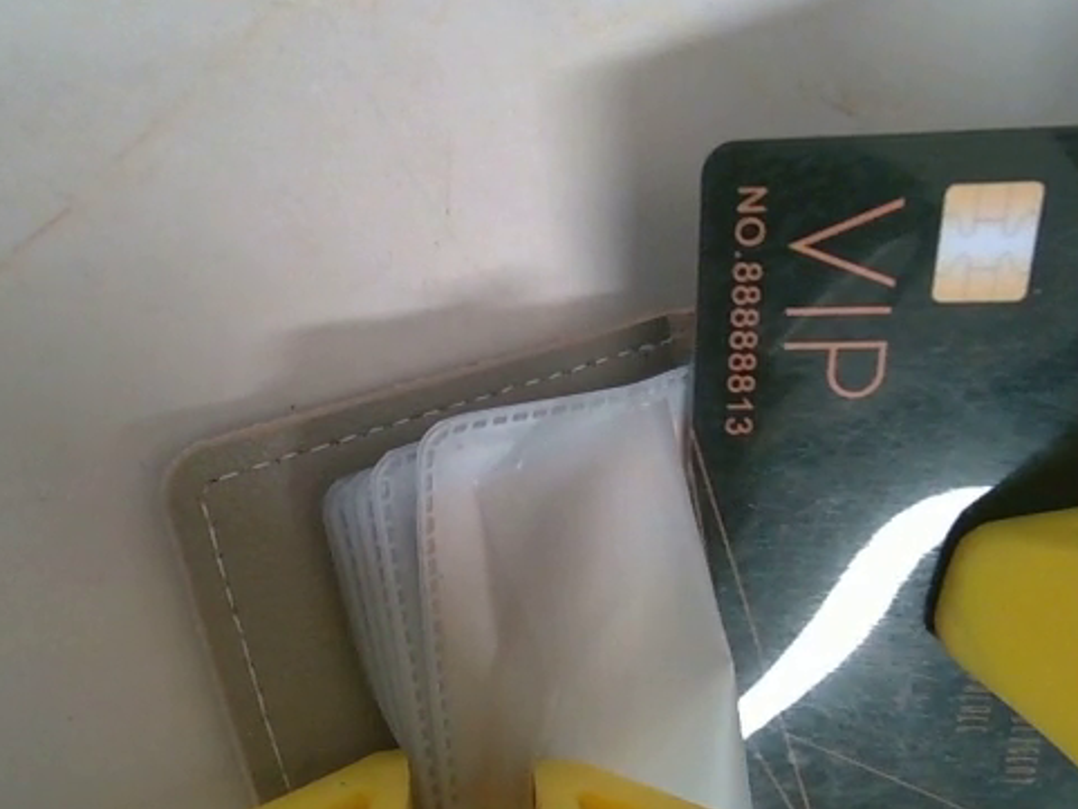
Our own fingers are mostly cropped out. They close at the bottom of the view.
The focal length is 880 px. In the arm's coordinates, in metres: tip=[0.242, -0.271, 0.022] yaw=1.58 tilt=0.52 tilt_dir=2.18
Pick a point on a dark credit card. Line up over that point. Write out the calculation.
Dark credit card: at (888, 453)
Spot straight below the gripper: (477, 804)
Offset right in the image ≈ 0.038 m
Offset up in the image ≈ 0.037 m
Image right, in the arm's axes = (cos(yaw), sin(yaw)) = (cos(1.58), sin(1.58)) = (-0.009, 1.000)
Image up, in the arm's axes = (-sin(yaw), cos(yaw)) = (-1.000, -0.009)
Move = offset right * image right + offset up * image up = 0.038 * (-0.009, 1.000) + 0.037 * (-1.000, -0.009) = (-0.037, 0.038) m
New position = tip + move = (0.242, -0.271) + (-0.037, 0.038) = (0.205, -0.233) m
Length of the move = sqrt((-0.037)^2 + 0.038^2) = 0.053 m
Lined up already (within 0.02 m)? 0.053 >= 0.02, so no
